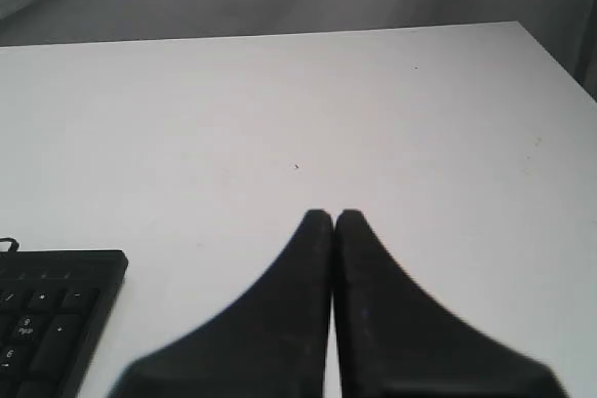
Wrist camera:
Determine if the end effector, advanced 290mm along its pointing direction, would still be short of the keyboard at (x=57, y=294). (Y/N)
N
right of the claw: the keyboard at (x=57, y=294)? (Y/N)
N
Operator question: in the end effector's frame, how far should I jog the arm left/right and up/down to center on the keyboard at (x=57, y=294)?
153mm left, 115mm down
